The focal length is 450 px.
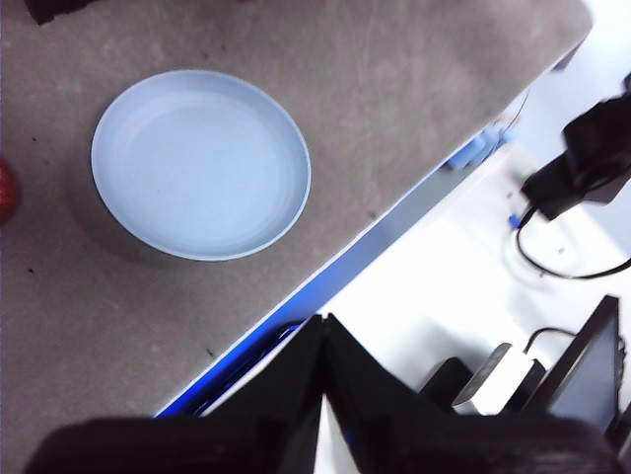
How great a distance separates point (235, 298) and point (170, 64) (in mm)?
255

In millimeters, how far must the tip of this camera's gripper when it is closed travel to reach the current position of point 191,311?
291

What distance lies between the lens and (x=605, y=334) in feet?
1.273

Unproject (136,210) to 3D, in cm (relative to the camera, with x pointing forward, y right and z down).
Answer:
(39.8, -16.5, -2.4)

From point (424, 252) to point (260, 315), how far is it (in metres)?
0.201

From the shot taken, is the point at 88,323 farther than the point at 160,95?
No

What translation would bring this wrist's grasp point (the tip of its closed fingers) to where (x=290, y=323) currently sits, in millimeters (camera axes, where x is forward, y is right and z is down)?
(313, -33, 54)

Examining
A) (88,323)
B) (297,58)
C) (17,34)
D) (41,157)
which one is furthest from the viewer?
(297,58)

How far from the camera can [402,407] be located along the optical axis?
0.080 metres

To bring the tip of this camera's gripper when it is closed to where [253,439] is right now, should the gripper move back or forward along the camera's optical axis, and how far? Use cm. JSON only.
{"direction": "back", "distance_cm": 6.8}

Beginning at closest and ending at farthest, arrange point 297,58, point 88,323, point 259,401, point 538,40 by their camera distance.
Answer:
point 259,401 < point 88,323 < point 297,58 < point 538,40

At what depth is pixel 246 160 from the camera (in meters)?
0.450

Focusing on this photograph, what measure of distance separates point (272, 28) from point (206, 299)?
329 millimetres

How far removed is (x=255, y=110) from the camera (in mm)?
467

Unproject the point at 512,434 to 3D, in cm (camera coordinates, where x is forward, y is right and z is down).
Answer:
(5.3, 2.2, 2.3)

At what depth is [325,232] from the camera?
0.455m

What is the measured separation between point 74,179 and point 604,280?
23.74 inches

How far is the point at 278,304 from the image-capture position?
0.416 metres

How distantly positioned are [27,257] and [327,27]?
1.355ft

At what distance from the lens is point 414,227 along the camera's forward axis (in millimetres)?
506

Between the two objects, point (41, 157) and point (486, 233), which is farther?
point (486, 233)

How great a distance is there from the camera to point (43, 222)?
0.377 meters

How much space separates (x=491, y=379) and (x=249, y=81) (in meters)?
0.393

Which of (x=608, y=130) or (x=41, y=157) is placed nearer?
(x=41, y=157)

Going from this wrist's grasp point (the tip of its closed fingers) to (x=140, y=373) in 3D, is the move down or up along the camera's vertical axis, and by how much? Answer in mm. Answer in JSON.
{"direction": "down", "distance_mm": 79}

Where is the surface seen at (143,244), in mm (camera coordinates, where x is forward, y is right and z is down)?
(396, -158, 6)

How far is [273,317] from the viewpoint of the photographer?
41.9 cm
